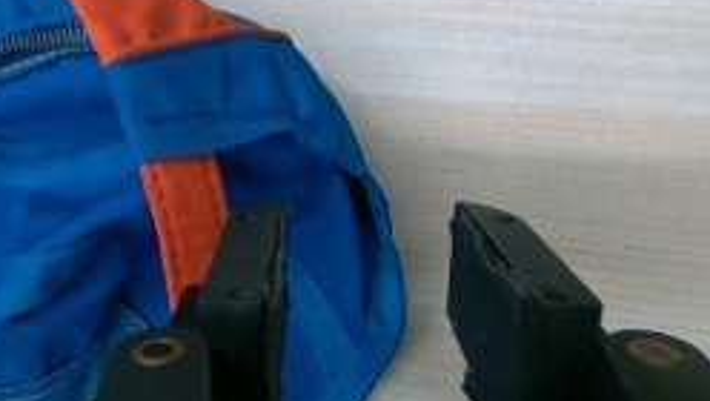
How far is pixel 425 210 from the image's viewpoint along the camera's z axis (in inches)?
5.97

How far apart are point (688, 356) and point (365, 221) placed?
0.242 feet

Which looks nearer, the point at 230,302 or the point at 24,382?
the point at 230,302

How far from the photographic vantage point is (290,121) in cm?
10.6

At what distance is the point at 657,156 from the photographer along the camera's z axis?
0.14 m

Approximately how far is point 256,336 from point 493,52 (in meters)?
0.10

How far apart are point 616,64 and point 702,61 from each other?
1.7 centimetres

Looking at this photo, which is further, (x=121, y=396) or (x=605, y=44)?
(x=605, y=44)

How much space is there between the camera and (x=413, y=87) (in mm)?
155

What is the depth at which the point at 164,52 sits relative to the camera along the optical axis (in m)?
0.11

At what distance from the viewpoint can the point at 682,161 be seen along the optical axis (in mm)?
141

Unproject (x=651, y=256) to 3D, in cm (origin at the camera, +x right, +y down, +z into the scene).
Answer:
(6.5, 1.2, 14.1)

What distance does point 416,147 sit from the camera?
15.3 centimetres

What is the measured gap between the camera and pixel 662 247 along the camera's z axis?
0.14m

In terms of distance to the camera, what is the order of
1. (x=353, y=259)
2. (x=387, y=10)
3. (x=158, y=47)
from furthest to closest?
(x=387, y=10)
(x=353, y=259)
(x=158, y=47)

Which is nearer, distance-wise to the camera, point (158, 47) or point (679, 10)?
point (158, 47)

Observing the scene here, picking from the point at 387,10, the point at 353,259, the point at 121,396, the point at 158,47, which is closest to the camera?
the point at 121,396

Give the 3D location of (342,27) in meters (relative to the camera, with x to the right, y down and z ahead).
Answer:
(-0.004, -0.044, 0.160)

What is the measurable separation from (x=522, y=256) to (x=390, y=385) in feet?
0.25

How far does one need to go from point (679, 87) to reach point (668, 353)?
90mm

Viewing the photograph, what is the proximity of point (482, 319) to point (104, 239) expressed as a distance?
9.7cm

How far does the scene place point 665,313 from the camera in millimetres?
139

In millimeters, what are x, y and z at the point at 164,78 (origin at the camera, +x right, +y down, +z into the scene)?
(-35, -22, 112)
